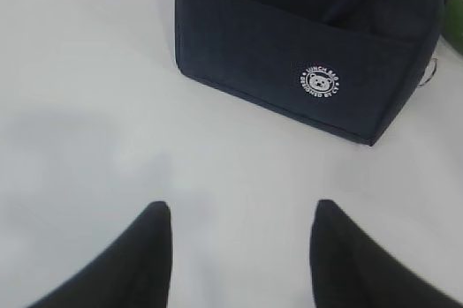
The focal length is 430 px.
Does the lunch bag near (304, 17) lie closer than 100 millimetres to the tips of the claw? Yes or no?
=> no
